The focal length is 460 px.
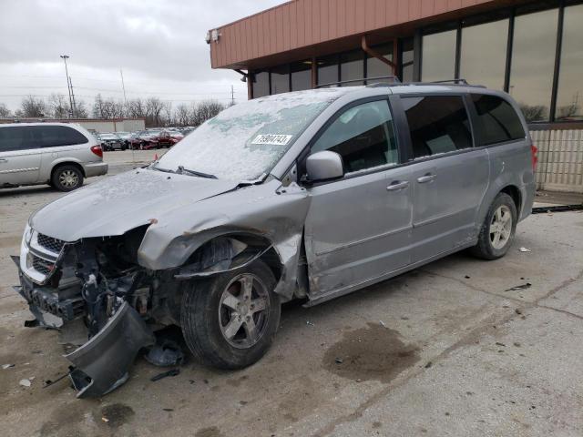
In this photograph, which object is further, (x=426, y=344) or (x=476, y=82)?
(x=476, y=82)

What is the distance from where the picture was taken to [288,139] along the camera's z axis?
10.9 ft

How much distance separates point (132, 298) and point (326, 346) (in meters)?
1.41

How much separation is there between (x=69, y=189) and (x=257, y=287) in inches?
404

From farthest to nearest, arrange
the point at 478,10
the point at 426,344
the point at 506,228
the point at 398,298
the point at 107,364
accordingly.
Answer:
the point at 478,10 > the point at 506,228 > the point at 398,298 > the point at 426,344 > the point at 107,364

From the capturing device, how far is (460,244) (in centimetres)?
456

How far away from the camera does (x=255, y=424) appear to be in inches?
98.1

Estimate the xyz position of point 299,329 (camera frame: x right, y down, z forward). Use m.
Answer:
(0.06, 0.88, 3.61)

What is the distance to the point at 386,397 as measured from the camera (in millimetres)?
2688

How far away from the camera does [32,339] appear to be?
11.7ft

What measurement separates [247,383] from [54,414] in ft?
3.68

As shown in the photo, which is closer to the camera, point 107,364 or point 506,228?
point 107,364

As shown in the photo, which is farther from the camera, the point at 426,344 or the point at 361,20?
the point at 361,20

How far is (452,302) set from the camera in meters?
4.00

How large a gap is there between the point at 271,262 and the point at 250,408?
3.16ft

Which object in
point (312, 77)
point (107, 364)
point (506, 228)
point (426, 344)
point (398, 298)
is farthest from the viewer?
point (312, 77)

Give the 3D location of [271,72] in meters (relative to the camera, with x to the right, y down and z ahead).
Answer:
(-0.73, -5.43, 16.91)

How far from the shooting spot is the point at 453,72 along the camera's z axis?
11.0 metres

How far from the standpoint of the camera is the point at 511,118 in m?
5.06

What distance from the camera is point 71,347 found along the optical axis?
338 cm

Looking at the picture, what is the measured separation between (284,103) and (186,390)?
2.39 m

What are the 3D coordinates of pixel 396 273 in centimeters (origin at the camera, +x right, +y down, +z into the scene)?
(91, 48, 394)

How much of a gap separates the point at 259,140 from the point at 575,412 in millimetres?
2665
